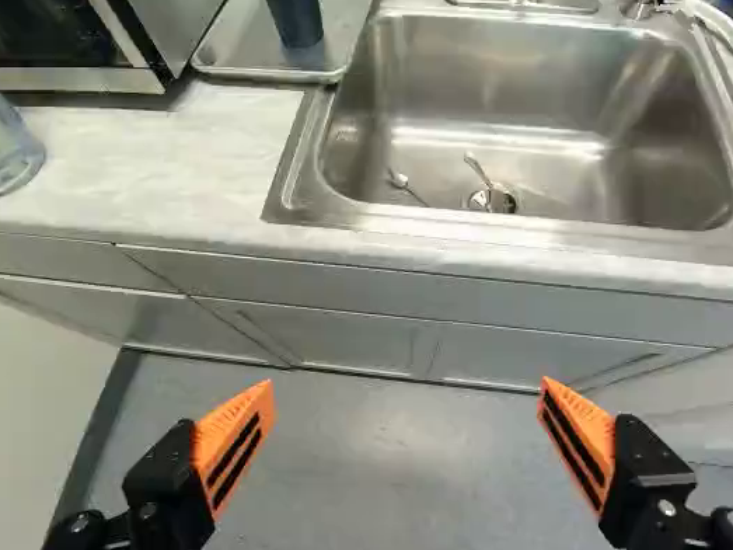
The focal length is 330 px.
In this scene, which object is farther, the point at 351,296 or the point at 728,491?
the point at 728,491

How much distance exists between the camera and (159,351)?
127.5 centimetres

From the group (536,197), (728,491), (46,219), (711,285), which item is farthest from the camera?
(728,491)

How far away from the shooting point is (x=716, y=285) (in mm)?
325

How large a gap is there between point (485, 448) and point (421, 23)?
1.13 m

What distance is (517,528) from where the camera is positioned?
2.985 ft

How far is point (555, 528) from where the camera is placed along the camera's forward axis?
0.90m

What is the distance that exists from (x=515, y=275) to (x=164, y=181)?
17.93 inches

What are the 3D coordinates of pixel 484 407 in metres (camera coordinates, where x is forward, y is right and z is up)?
(1.085, 0.406, -0.458)

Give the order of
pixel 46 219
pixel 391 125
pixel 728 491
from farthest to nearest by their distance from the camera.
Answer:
pixel 728 491
pixel 391 125
pixel 46 219

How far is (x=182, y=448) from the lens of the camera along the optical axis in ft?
0.40

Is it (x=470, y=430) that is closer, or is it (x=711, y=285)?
(x=711, y=285)

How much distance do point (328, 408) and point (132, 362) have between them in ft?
2.44

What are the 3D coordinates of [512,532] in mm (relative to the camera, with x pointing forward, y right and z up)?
(907, 444, -790)

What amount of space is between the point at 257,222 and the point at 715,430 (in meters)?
0.79

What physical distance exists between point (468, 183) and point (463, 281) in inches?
14.70

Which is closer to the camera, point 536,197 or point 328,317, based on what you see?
point 328,317

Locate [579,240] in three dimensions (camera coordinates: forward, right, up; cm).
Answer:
(36.5, 24.4, 4.0)

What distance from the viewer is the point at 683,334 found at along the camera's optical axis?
0.44 m

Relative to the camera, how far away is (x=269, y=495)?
3.407 feet

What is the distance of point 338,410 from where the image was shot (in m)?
1.14

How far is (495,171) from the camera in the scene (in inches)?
27.83

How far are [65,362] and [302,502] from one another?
0.84 m
